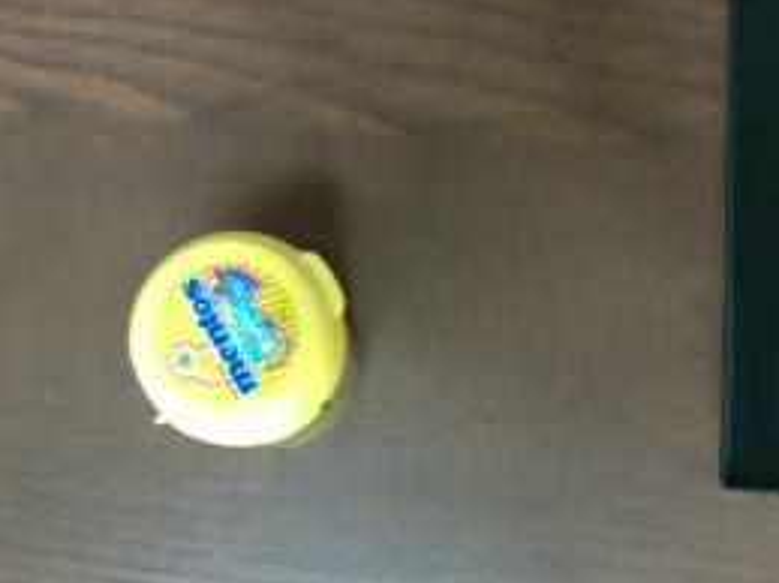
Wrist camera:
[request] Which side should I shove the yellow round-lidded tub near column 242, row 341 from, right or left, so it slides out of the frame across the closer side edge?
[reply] right
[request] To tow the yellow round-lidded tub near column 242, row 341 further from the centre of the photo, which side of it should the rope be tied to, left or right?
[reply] left
